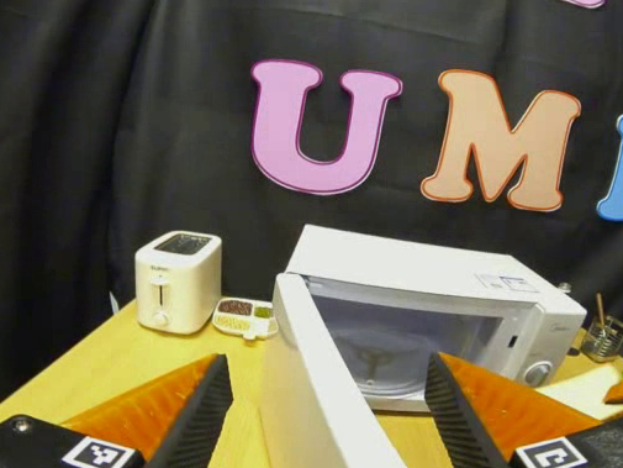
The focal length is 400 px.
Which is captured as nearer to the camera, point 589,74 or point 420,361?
point 420,361

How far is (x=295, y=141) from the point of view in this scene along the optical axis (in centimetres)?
78.5

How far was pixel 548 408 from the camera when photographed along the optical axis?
10.1 centimetres

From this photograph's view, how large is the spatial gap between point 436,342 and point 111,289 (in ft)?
2.352

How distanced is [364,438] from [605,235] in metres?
0.910

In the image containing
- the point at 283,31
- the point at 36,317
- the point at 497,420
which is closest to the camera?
the point at 497,420

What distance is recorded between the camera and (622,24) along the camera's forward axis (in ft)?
2.027

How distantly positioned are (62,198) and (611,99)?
122.8 cm

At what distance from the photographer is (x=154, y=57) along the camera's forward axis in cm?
72.7

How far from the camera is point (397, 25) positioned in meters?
0.702

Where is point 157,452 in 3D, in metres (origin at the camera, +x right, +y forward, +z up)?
(-0.041, 0.084, -0.067)

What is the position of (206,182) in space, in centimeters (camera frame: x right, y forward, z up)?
(-22.7, 82.2, 12.3)

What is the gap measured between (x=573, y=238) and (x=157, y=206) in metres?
0.959

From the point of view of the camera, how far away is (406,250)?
60.1cm

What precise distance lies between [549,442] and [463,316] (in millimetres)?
539

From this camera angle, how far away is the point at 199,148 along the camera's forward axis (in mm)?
803

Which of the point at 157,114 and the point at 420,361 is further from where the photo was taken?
the point at 157,114

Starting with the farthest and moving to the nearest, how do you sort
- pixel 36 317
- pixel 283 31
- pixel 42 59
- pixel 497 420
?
pixel 283 31 > pixel 36 317 > pixel 42 59 > pixel 497 420

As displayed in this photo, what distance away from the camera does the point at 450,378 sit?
5.24 inches

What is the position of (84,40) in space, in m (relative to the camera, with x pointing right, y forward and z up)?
(-0.465, 0.603, 0.420)

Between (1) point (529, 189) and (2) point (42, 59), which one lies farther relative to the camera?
(1) point (529, 189)

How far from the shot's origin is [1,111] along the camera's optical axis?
1.581 ft

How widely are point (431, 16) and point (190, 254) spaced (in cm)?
72.1
